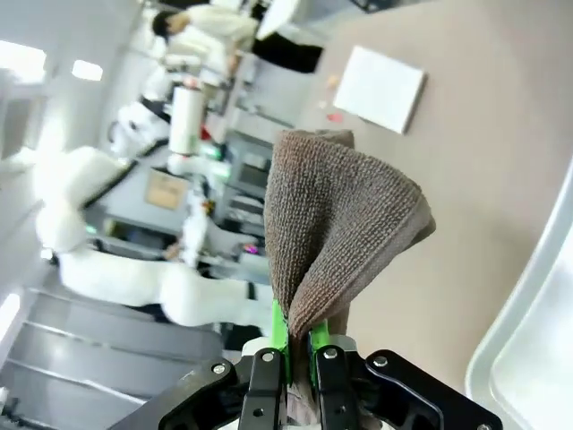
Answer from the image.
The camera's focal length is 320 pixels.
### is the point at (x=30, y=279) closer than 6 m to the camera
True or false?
True.

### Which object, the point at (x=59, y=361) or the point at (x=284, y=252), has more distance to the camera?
The point at (x=59, y=361).

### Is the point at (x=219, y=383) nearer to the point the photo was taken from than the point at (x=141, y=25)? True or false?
True.

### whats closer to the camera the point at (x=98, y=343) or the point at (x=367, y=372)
The point at (x=367, y=372).

